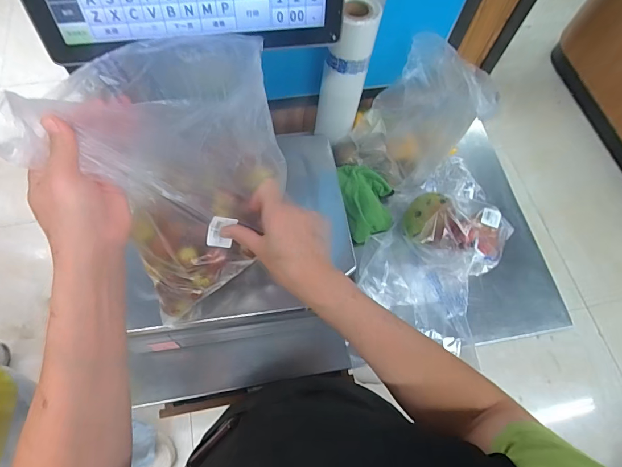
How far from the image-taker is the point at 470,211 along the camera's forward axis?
2.253 ft

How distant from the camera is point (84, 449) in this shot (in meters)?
0.28

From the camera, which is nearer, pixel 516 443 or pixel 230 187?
pixel 516 443

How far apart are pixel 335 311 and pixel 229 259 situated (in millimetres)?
145

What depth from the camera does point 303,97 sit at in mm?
764

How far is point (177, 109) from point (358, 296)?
253 mm

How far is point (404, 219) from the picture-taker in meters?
0.71

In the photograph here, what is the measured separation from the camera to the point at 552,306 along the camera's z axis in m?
0.69

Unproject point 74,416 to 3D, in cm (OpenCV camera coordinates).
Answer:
(-18.3, 14.2, 28.3)

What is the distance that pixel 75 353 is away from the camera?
0.29m

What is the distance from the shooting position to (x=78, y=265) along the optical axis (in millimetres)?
287

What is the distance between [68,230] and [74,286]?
4.4 cm

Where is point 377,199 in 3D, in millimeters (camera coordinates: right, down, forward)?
(128, -66, 732)

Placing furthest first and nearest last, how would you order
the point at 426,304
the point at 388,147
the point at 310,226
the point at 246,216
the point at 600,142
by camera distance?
the point at 600,142 > the point at 388,147 > the point at 426,304 > the point at 246,216 > the point at 310,226

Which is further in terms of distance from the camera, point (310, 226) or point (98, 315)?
point (310, 226)

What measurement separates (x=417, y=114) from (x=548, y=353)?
1092 mm

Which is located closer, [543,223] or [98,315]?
[98,315]

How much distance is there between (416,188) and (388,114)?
153 millimetres

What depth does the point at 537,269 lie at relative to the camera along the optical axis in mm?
716

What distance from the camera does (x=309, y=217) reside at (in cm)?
40.2

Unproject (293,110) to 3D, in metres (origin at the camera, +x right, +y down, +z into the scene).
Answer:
(-0.036, -0.259, 0.786)

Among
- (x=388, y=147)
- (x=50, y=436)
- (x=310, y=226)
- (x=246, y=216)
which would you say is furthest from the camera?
(x=388, y=147)

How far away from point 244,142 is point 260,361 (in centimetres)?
42.2
